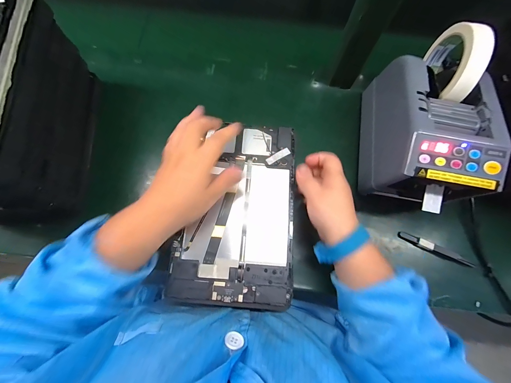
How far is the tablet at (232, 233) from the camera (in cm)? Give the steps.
Opposite edges: (247, 127), (247, 309)
Physical size ≈ 24.1 cm
Apparent size = 309 - 127 = 182 px
Focal length ≈ 240 px
Distance = focal length × physical size / apparent size = 240 × 24.1 / 182 = 31.8 cm
